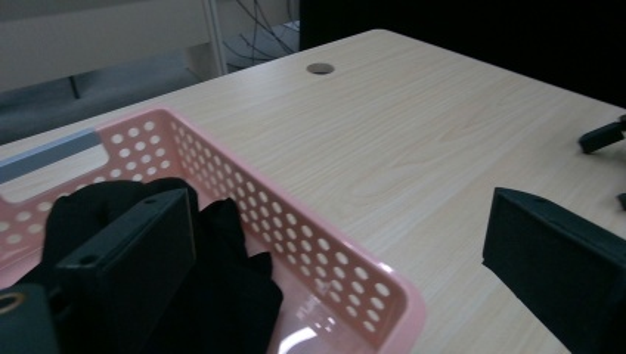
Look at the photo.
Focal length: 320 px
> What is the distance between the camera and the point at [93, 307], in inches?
2.3 in.
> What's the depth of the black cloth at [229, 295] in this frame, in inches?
8.4 in.
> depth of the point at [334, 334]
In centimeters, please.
22.8 cm.
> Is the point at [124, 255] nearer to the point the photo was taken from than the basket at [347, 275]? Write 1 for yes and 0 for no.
1
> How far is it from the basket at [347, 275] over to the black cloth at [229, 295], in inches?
3.1 in.
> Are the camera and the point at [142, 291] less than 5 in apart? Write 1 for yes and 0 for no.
1
